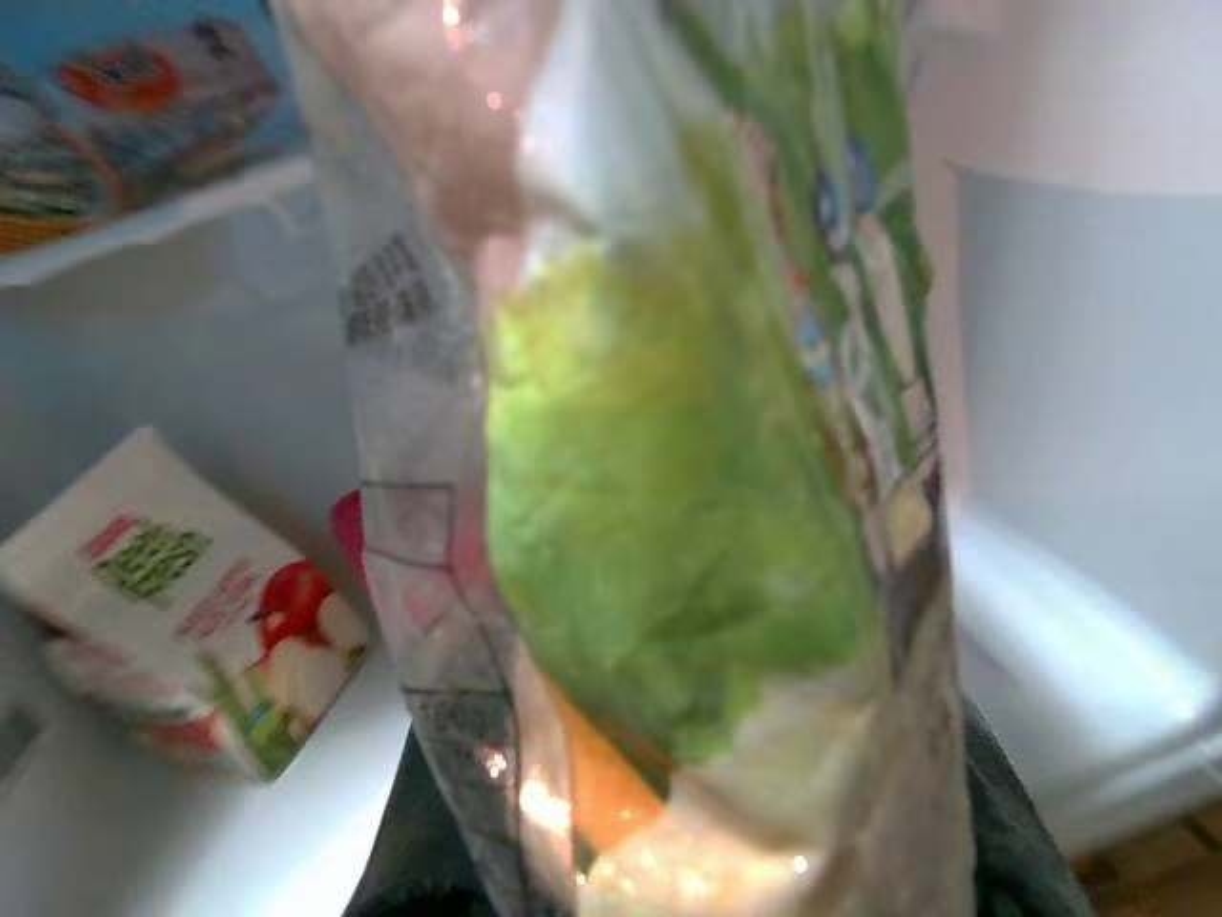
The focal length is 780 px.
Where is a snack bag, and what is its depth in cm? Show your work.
Location: (193, 625)
Endpoints: (48, 508), (311, 727)
Size in pixels = √((311 - 48)² + (727 - 508)²) = 342 px
Actual size ≈ 11.5 cm
Depth = focal length × actual size / size in pixels = 780 × 11.5 / 342 = 26.2 cm
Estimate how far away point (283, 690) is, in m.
0.28
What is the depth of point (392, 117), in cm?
6.2
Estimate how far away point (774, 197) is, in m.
0.06
